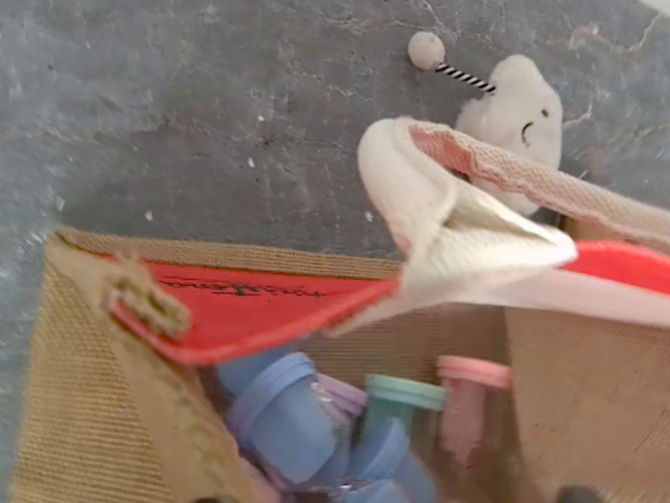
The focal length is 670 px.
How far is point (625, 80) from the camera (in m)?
0.500
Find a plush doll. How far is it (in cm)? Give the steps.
Position in the image: (511, 118)
Opposite edges: (412, 61), (562, 122)
Span in pixels = √((562 − 412)² + (122 − 61)²) = 162 px
True span ≈ 9.9 cm
Distance from the camera = focal length × true span / span in pixels = 670 × 9.9 / 162 = 40.9 cm
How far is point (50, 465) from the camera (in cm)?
26.4
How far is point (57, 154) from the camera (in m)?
0.316
